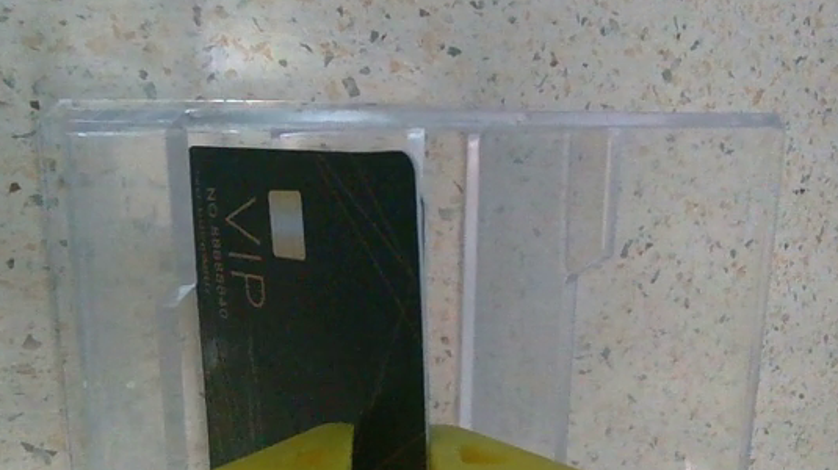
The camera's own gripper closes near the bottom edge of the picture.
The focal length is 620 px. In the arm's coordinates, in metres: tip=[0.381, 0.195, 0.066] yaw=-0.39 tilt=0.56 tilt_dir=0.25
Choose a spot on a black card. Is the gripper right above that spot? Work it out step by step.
Black card: pixel (309, 300)
Going straight down, the gripper lands at: (390, 455)
Offset right in the image ~ -0.010 m
Offset up in the image ~ 0.023 m
Image right, in the arm's axes = (cos(yaw), sin(yaw)) = (cos(-0.39), sin(-0.39)) = (0.925, -0.380)
Image up, in the arm's axes = (-sin(yaw), cos(yaw)) = (0.380, 0.925)
Move = offset right * image right + offset up * image up = -0.010 * (0.925, -0.380) + 0.023 * (0.380, 0.925) = (-0.001, 0.025) m
New position = tip + move = (0.381, 0.195) + (-0.001, 0.025) = (0.380, 0.220) m
Distance to move = sqrt((-0.001)**2 + 0.025**2) = 0.025 m
Lined up (within 0.02 m)? 0.025 >= 0.02, so no
